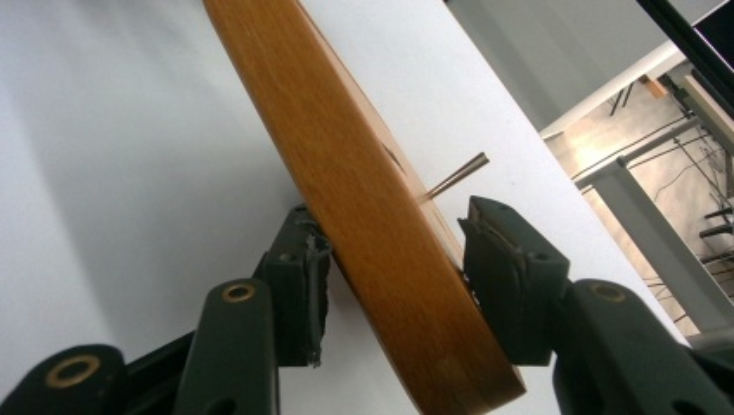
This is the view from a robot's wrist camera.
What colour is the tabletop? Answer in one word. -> White
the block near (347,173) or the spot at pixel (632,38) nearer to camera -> The block near (347,173).
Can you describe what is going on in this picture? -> A dark two-fingered gripper has its jaws on either side of a long, orange-brown wooden piece above a white surface. A thin metal pin-like piece sticks out from the side of the wood. Beyond the table's edge there is a pale floor with some cables and furniture frames.
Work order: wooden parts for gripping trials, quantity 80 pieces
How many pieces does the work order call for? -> 80 pieces
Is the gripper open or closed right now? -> It is partly open, with its jaws on either side of a wooden object.
